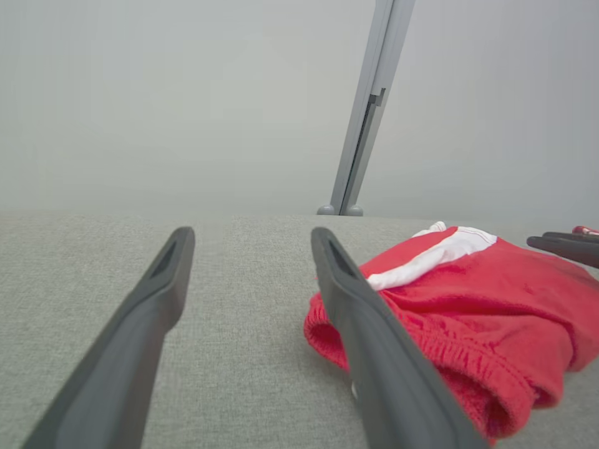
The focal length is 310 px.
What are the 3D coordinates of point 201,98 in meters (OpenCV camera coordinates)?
(-0.192, -0.250, 0.574)

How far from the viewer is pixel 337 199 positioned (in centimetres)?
75.0

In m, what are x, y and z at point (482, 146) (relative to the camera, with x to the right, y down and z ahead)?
(0.415, -0.181, 0.740)

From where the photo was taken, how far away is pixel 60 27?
0.469 meters

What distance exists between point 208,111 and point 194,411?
54.9 centimetres

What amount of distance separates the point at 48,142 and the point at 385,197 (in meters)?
0.761

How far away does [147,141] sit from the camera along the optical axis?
1.957ft

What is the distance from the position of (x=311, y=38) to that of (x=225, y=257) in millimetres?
466

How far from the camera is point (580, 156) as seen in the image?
801 millimetres

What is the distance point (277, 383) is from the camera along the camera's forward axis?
0.195m

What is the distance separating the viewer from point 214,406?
0.177m

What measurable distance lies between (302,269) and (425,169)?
55.9 centimetres

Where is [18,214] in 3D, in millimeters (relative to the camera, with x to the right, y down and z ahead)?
(-349, -12, 335)

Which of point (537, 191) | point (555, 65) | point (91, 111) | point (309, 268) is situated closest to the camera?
point (309, 268)

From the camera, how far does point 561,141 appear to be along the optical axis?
77.0 cm

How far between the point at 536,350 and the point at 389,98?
0.566 metres

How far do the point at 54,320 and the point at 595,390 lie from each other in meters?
0.392

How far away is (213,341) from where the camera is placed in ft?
0.699

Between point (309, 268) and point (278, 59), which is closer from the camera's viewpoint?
point (309, 268)

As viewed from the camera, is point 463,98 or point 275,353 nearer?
point 275,353

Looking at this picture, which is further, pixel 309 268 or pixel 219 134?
pixel 219 134

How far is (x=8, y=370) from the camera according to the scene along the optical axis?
16.9 centimetres

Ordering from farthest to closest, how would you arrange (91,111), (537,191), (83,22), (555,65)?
1. (537,191)
2. (555,65)
3. (91,111)
4. (83,22)
